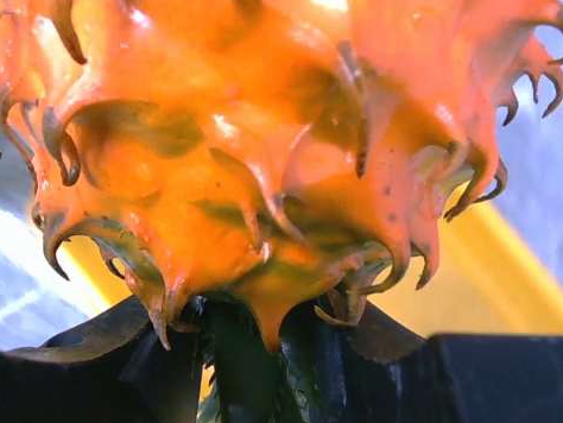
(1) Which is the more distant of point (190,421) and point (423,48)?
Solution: Farther: point (190,421)
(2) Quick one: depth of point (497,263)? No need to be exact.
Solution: I'd estimate 34 cm.
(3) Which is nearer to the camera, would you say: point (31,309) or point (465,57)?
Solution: Going with point (465,57).
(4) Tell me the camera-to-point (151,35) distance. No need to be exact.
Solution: Looks like 7 cm.
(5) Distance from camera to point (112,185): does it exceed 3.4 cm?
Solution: Yes
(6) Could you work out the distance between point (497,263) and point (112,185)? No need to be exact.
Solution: ~33 cm
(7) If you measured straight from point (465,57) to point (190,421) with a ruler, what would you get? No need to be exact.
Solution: About 10 cm, straight-line.
